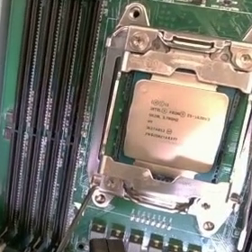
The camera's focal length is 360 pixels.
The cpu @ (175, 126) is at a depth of 16.9 centimetres.
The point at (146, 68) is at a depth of 16.6 centimetres.
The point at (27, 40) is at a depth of 17.5 centimetres.
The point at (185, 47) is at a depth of 16.5 centimetres.
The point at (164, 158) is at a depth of 17.3 centimetres.
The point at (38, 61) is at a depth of 17.6 centimetres.
